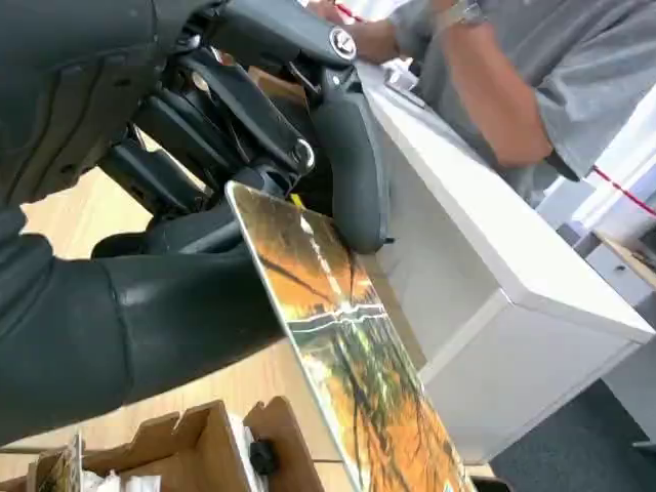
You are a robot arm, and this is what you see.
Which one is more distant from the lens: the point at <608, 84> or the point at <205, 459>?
point at <608, 84>
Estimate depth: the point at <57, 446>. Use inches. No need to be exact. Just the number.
12
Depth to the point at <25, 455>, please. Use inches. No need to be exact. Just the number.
12
